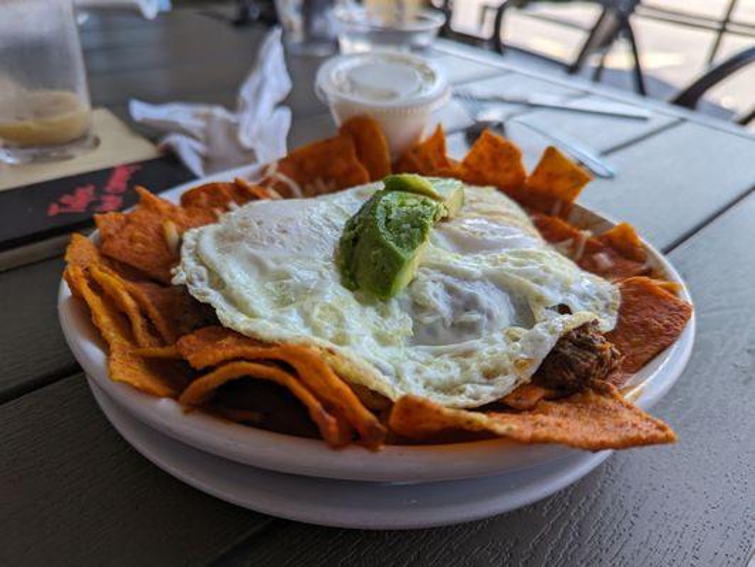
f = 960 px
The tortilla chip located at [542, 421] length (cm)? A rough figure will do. 10
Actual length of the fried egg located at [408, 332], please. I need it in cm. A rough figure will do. 18
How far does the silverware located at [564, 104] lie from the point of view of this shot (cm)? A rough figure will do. 71
